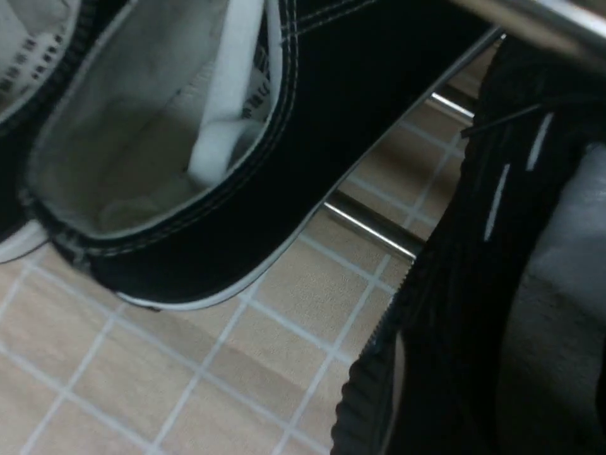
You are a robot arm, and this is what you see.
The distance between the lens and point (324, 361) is 27 centimeters.
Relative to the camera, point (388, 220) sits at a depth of 28 centimeters.
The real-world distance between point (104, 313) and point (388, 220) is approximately 14 centimeters.
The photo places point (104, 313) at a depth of 27 centimeters.
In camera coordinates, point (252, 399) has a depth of 26 centimeters.
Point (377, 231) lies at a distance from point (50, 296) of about 16 centimeters.
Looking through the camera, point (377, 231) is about 28 centimeters away.
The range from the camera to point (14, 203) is 16 centimeters.
